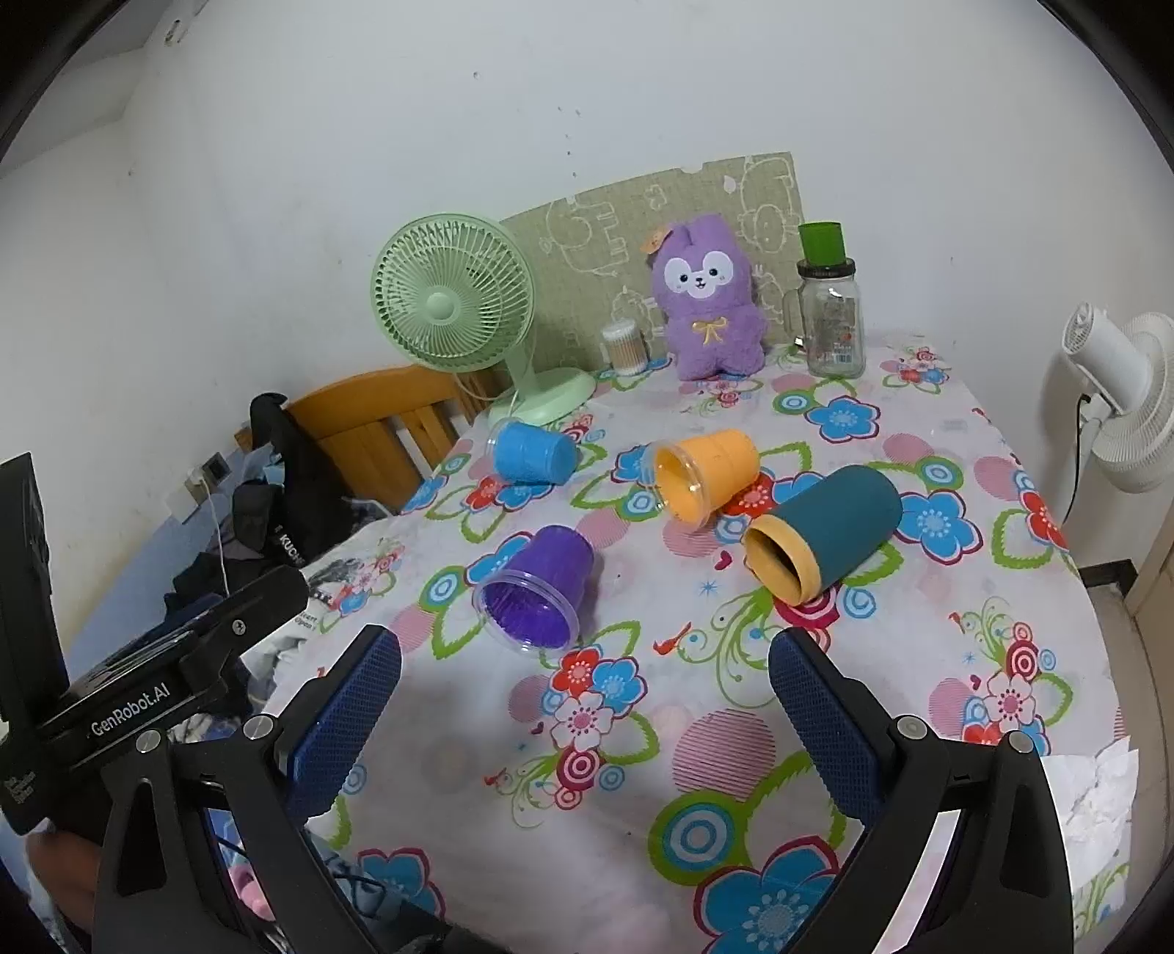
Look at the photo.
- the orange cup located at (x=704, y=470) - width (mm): 62
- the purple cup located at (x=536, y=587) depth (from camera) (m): 0.278
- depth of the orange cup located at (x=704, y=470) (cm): 33.0
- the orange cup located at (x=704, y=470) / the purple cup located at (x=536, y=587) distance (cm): 15.1
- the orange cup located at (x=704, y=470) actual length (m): 0.092
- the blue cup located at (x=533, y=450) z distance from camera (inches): 18.4
